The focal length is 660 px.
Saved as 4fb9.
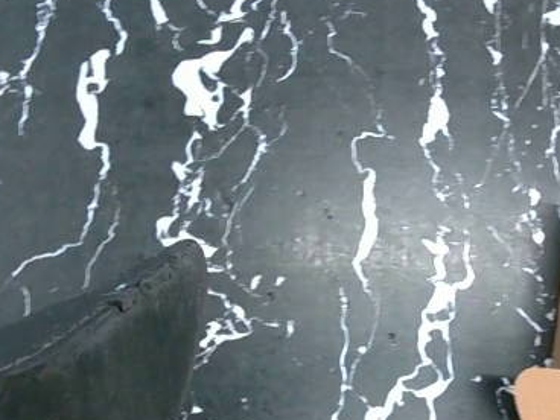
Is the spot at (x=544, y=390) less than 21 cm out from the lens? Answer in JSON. {"estimate": false}
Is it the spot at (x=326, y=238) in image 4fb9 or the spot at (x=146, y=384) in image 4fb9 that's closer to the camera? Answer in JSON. {"estimate": "spot at (x=146, y=384) in image 4fb9"}
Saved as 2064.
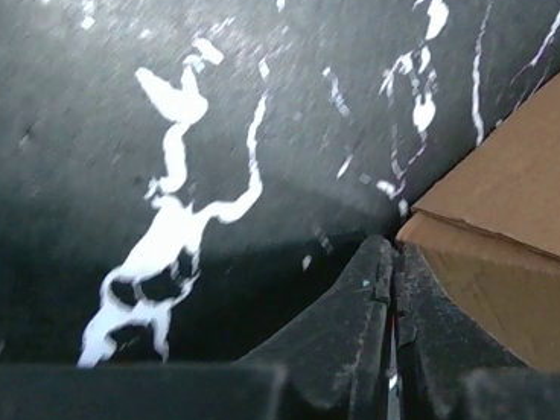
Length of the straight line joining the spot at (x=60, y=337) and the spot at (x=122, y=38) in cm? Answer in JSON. {"estimate_cm": 5.3}
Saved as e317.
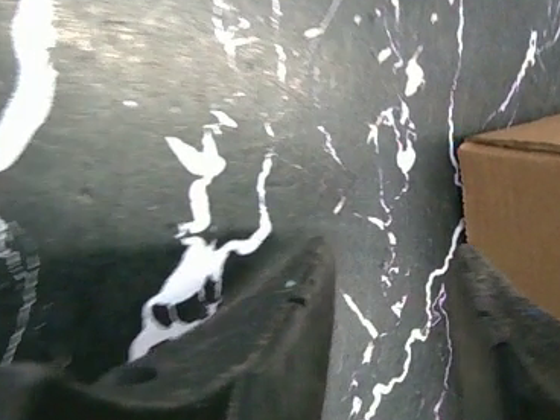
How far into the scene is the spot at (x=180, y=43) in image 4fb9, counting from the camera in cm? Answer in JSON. {"estimate_cm": 35.6}
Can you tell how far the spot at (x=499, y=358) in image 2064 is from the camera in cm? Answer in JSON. {"estimate_cm": 8.2}
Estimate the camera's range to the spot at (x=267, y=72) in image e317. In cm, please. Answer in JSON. {"estimate_cm": 15.8}
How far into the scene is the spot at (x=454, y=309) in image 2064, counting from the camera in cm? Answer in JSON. {"estimate_cm": 10.0}
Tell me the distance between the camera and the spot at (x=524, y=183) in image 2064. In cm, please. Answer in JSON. {"estimate_cm": 13.3}
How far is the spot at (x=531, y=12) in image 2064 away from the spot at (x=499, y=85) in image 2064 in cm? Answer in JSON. {"estimate_cm": 2.1}
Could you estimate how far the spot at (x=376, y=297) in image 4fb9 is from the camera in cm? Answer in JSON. {"estimate_cm": 33.4}
